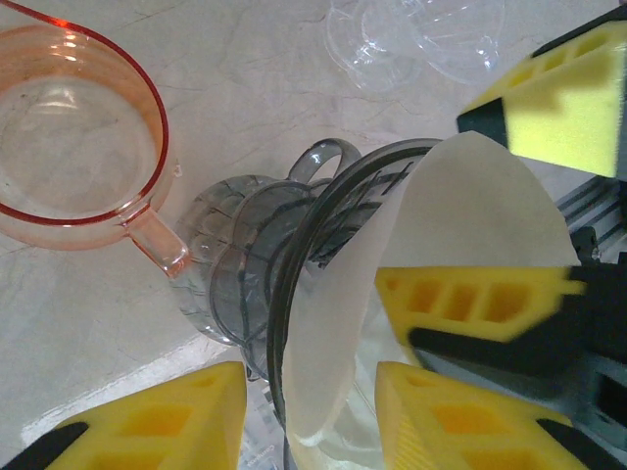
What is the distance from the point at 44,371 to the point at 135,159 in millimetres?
130

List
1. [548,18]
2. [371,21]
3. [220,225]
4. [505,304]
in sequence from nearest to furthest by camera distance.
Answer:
1. [505,304]
2. [220,225]
3. [371,21]
4. [548,18]

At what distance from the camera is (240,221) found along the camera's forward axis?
0.164m

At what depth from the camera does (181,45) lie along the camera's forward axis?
238mm

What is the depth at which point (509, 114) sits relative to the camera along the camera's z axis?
0.150 metres

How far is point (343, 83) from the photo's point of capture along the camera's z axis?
29.6cm

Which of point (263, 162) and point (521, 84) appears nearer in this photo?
point (521, 84)

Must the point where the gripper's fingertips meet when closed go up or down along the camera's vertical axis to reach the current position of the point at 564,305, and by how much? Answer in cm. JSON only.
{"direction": "up", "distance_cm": 2.2}

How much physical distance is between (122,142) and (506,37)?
0.378 metres

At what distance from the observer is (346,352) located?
81 millimetres

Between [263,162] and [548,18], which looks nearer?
[263,162]

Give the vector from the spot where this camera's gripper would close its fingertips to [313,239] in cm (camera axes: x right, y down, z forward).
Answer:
(0.1, -3.4, 0.1)

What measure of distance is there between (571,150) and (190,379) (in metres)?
0.160

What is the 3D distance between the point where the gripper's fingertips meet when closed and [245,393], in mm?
16

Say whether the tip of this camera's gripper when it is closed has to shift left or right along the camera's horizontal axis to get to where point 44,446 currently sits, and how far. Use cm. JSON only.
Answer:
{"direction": "left", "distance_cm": 4.0}

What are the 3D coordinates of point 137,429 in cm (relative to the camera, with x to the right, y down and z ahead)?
(-3.0, 3.4, 6.7)

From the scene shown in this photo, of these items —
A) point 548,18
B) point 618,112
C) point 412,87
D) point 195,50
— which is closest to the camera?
point 618,112

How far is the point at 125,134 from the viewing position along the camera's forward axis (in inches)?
8.89

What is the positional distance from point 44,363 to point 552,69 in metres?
0.281

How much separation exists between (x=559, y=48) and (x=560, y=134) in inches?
1.24

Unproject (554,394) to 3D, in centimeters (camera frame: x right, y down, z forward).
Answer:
(4.6, 2.9, 7.0)

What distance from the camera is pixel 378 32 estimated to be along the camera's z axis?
30.9 cm

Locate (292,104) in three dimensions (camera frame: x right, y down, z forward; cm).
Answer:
(-1.1, -9.5, 27.6)

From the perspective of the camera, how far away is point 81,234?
21.7cm

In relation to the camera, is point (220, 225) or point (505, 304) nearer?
point (505, 304)

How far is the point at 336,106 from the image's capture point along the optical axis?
0.964ft

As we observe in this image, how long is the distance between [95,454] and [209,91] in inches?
9.12
